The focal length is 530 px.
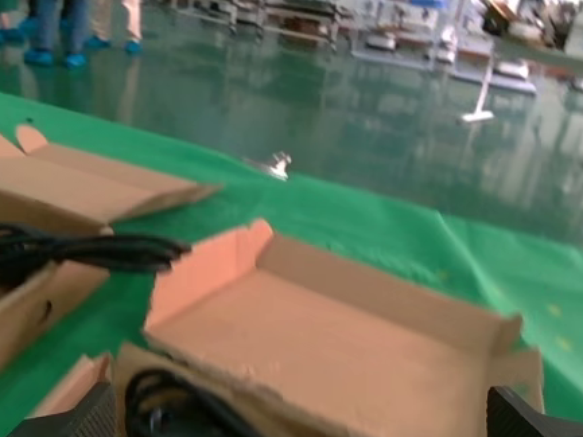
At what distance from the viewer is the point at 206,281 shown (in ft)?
1.453

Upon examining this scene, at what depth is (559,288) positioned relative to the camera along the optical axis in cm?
55.6

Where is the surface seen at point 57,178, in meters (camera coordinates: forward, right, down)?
(0.600, -0.269, -0.047)

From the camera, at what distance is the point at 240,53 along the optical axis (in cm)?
409.1

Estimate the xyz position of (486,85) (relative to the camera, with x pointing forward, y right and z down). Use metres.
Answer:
(3.234, 1.213, -0.830)

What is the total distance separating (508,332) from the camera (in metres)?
0.440

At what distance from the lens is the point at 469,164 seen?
266.7 cm

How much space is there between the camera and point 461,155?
2768 mm

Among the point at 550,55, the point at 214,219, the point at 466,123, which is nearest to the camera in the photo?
the point at 214,219

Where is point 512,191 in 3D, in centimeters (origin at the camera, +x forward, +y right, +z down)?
(244.5, 102.2, -12.7)

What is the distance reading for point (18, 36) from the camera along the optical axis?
3591mm

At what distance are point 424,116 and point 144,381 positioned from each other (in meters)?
3.162

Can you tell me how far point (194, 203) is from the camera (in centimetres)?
60.8

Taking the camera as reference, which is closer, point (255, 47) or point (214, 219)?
point (214, 219)

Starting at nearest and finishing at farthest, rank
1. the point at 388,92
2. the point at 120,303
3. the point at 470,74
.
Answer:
the point at 120,303 < the point at 388,92 < the point at 470,74

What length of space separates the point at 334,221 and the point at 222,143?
2.020 m

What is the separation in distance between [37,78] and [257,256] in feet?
10.001

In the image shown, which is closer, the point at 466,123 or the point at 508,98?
the point at 466,123

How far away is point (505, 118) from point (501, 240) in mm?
3065

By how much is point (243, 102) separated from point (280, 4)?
196.3 cm

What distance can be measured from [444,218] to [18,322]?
0.490 meters

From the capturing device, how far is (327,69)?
13.070ft

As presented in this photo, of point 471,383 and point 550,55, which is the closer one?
point 471,383
